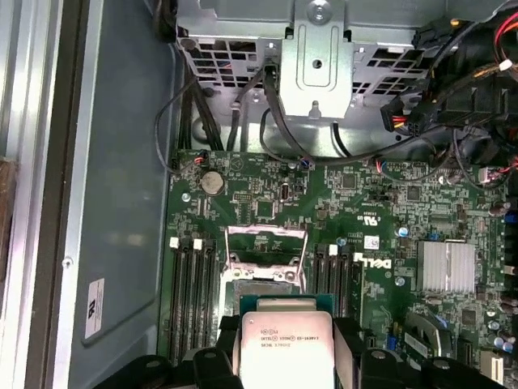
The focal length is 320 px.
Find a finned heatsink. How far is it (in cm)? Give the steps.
Position in the image: (446, 268)
Edges: (416, 266), (474, 267)
Apparent size = √((474 - 416)² + (267 - 266)²) = 58 px
True size ≈ 4.7 cm
Depth = focal length × true size / apparent size = 320 × 4.7 / 58 = 25.9 cm
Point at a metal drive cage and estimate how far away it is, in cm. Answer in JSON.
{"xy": [321, 56], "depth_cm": 21.3}
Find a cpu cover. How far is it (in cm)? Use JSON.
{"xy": [265, 272], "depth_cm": 27.8}
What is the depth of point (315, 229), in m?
0.287
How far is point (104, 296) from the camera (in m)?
0.189
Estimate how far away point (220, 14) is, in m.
0.217
